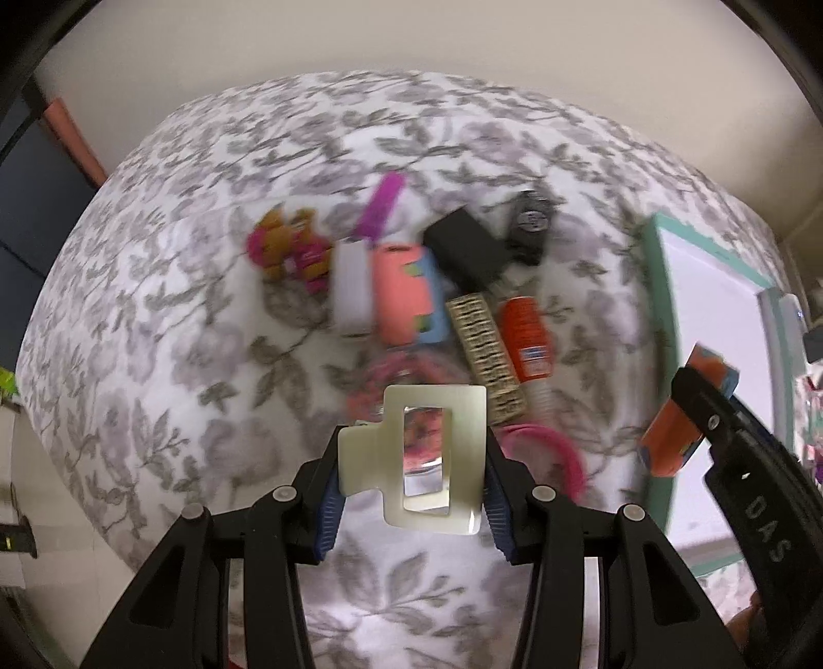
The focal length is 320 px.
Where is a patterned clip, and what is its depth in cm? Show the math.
Position in the image: (483, 350)
Opposite edges: (463, 296), (512, 421)
Apparent size = √((512 - 463)² + (421 - 296)²) = 134 px
Actual size ≈ 8.0 cm
Depth = focal length × actual size / apparent size = 320 × 8.0 / 134 = 19.1 cm
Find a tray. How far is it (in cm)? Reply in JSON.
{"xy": [658, 287], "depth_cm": 18.7}
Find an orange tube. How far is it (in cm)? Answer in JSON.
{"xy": [527, 339], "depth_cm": 17.6}
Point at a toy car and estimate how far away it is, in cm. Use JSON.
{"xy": [530, 226], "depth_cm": 19.3}
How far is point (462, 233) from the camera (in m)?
0.19
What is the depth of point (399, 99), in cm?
29.6
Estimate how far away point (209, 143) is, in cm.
30.2
